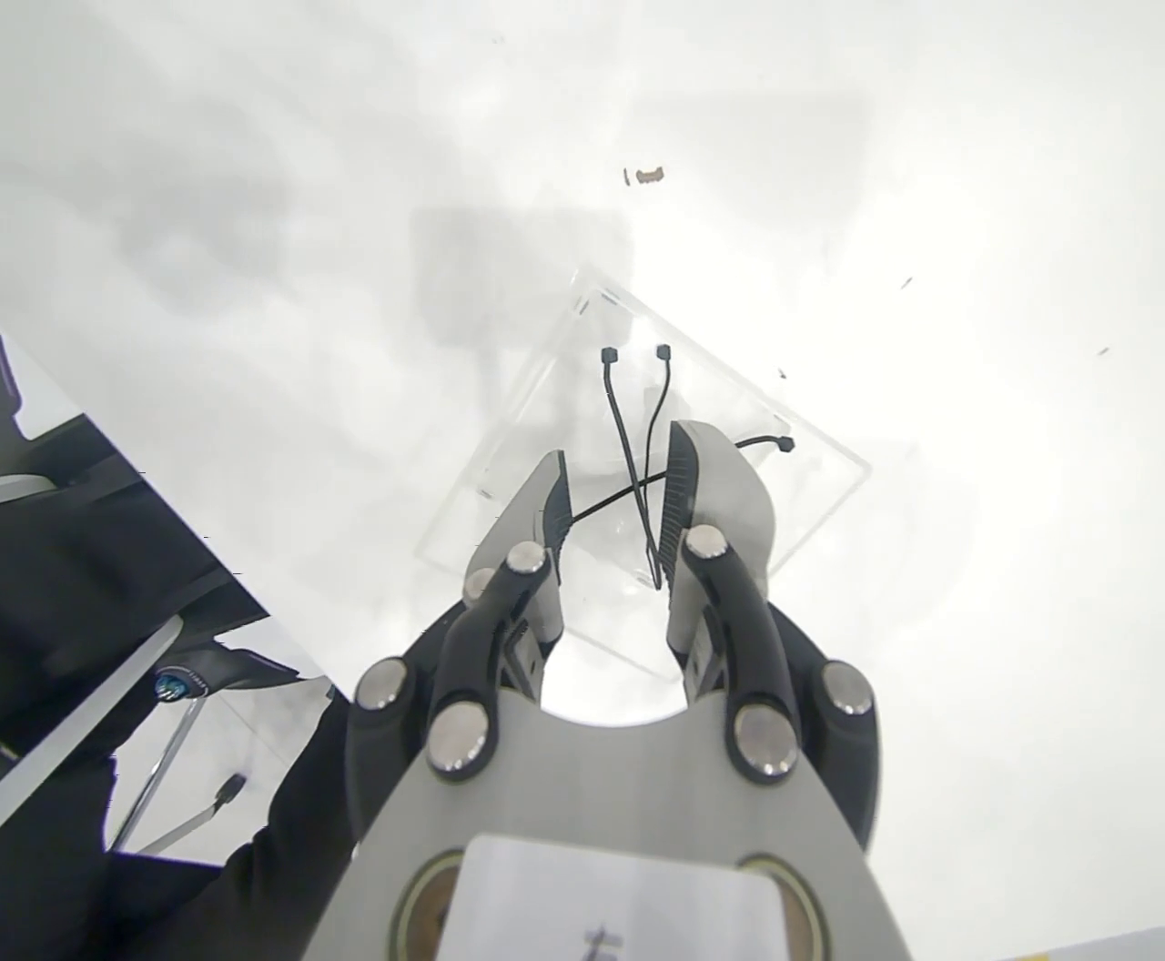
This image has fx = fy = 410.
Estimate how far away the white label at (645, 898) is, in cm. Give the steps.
Physical size ~ 3.6 cm
Opposite edges: (453, 898), (779, 898)
Size in pixels = 779 - 453 = 326 px
Depth = focal length * physical size / size in pixels = 410 * 3.6 / 326 = 4.5 cm
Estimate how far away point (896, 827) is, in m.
0.228
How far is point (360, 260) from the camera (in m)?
0.130
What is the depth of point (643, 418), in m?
0.147
